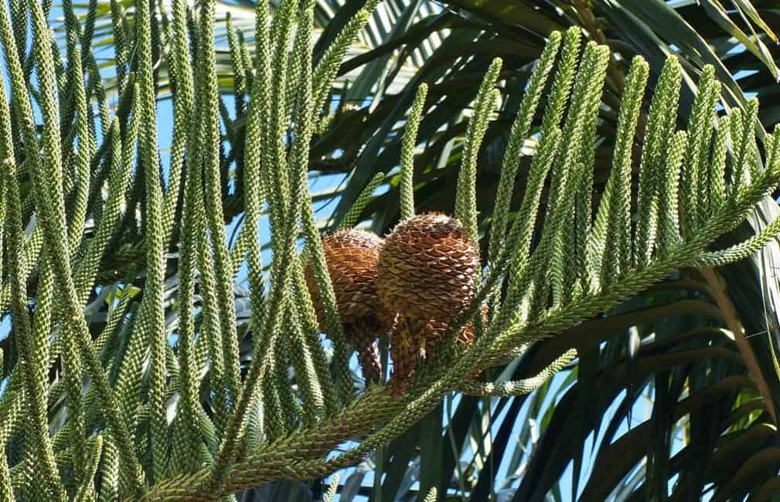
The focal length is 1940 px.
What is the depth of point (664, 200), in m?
1.684
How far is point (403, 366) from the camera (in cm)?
169.8
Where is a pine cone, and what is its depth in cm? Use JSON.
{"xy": [354, 293], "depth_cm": 176.8}
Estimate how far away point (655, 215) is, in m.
1.693
